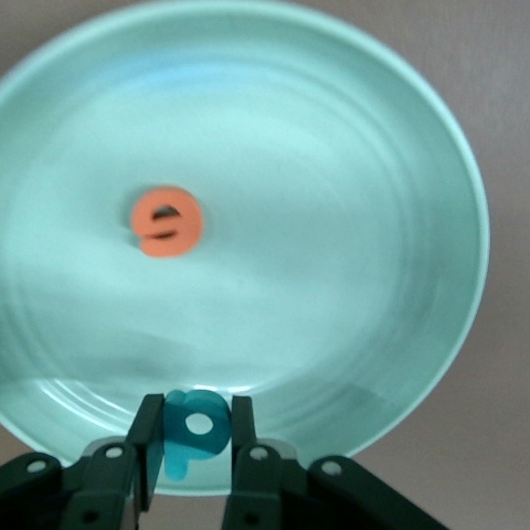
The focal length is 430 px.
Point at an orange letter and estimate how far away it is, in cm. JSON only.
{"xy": [167, 221], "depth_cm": 15.6}
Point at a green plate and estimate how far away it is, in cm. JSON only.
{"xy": [321, 300], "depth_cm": 18.2}
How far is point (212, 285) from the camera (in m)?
0.174
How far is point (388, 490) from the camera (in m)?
0.101
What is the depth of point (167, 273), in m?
0.170
